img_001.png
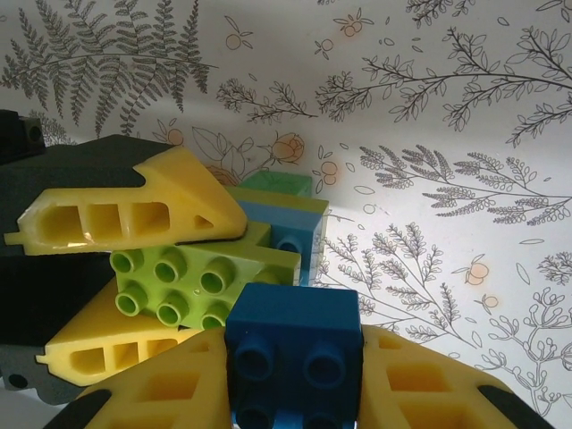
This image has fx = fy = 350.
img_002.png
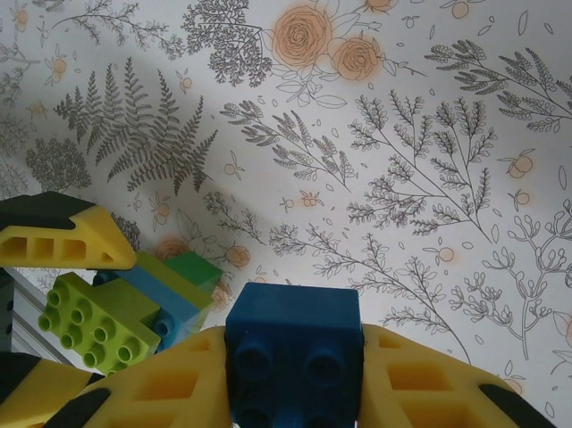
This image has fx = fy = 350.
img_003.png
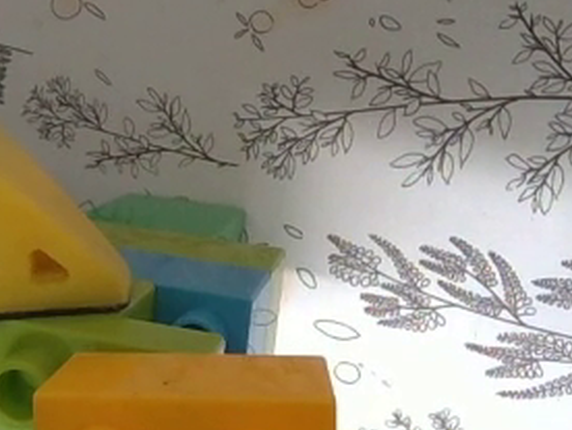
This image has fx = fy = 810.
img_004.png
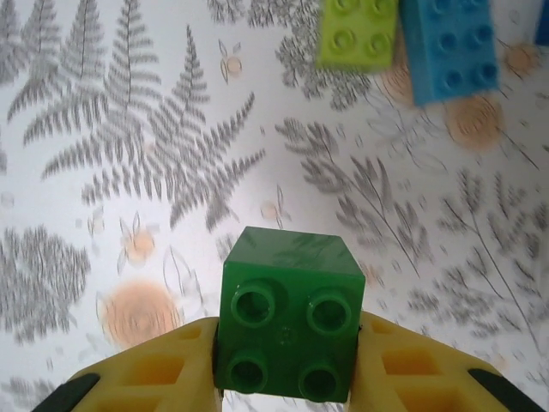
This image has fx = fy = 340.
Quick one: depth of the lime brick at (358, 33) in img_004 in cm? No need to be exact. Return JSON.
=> {"value_cm": 15}
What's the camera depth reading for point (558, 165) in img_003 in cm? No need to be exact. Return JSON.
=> {"value_cm": 20}
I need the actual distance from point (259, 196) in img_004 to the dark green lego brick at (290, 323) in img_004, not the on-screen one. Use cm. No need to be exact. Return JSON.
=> {"value_cm": 10}
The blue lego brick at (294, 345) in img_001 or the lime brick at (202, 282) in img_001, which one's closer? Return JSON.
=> {"value": "blue lego brick"}
